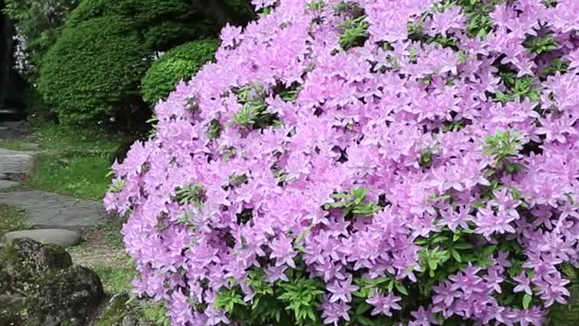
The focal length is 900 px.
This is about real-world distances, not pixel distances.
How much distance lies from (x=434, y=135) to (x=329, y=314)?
740 mm

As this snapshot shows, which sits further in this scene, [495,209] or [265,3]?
[265,3]

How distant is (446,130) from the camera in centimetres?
333

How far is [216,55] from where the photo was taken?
163 inches

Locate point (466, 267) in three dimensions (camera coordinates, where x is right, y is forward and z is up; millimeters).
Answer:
(584, 3064, -348)

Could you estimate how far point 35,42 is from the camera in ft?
48.5

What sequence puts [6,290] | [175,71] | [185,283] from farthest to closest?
[175,71]
[6,290]
[185,283]

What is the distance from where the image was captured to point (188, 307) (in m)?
3.53

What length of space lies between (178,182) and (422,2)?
3.89 ft

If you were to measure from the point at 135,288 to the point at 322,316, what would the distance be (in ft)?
3.53

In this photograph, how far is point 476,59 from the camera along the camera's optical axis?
11.5 ft

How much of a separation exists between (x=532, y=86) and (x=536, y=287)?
77 centimetres

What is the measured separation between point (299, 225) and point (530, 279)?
2.59ft

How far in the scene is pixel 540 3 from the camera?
3595mm

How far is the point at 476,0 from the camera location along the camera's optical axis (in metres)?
3.68

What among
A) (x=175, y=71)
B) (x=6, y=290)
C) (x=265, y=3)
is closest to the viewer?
(x=265, y=3)

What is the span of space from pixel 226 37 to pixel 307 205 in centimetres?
133

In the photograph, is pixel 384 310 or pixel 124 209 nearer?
pixel 384 310

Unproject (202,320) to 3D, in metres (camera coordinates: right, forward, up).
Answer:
(-0.34, 3.51, -0.61)

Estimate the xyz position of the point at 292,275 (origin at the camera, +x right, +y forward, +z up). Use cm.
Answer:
(1, 319, -40)

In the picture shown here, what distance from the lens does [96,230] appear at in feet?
27.3

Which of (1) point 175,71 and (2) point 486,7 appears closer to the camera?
(2) point 486,7

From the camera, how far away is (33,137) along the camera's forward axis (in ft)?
54.3
